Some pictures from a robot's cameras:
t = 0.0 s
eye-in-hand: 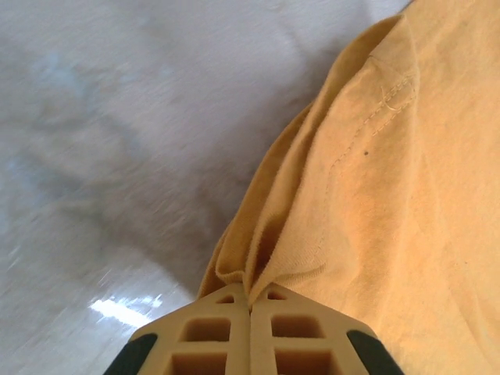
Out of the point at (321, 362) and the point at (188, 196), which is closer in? Comparing the point at (321, 362) with the point at (188, 196), the nearer to the camera is the point at (321, 362).
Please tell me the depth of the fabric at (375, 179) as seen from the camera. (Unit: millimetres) Along the camera's viewing axis, the fabric at (375, 179) is 131 mm out.
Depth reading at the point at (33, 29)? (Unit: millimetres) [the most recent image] The camera is separated from the point at (33, 29) by 81 mm.
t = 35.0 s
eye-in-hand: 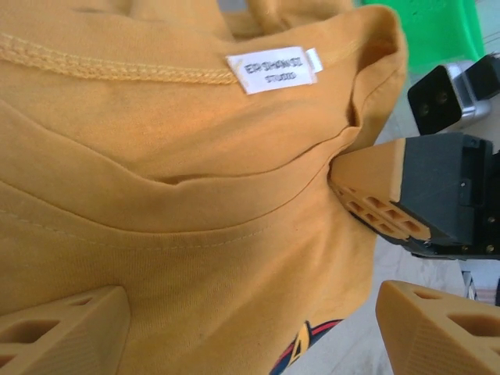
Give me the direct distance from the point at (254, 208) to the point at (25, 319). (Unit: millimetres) The point at (254, 208) and the point at (25, 319) sit about 82 mm from each other.
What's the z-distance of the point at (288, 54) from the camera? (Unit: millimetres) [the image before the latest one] Along the camera's viewing axis, the point at (288, 54) is 116 mm out.
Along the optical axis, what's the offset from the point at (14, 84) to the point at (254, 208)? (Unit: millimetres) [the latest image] The distance from the camera to the point at (254, 208) minus the distance to the point at (14, 84) comes out to 45 mm.
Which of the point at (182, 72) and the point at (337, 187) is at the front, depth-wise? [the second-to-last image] When the point at (182, 72) and the point at (337, 187) are compared by distance to the camera, the closer is the point at (182, 72).
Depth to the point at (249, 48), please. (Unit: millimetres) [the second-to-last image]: The distance between the lens and the point at (249, 48) is 109 mm.
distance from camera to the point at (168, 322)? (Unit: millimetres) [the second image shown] Relative to the camera, the point at (168, 322) sits at a depth of 102 mm.
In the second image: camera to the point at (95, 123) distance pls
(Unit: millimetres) The camera is separated from the point at (95, 123) by 93 mm.
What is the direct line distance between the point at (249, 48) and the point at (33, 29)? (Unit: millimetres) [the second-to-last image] The Euclidean distance from the point at (249, 48) to the point at (33, 29) measures 65 mm.
